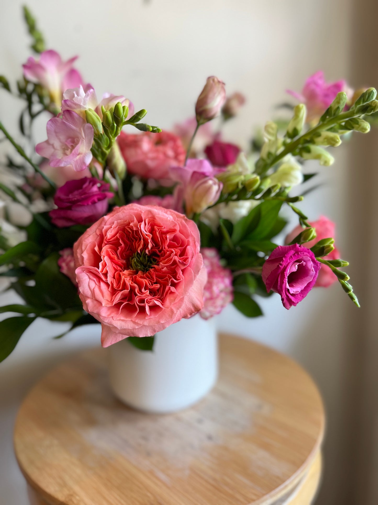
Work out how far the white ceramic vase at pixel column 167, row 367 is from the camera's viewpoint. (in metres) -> around 0.556 metres
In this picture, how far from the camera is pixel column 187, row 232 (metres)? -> around 0.420 metres
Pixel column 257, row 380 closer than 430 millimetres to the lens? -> no
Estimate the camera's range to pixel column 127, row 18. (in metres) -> around 0.692 metres
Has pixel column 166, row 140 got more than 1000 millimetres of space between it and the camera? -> no
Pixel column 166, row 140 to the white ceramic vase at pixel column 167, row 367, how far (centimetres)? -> around 21.6 centimetres
